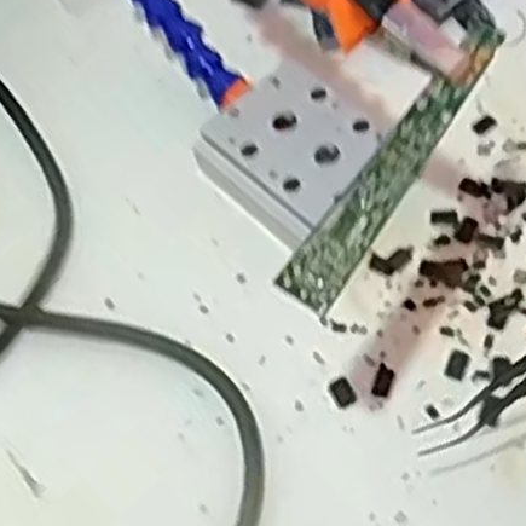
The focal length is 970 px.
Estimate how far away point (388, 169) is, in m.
0.26
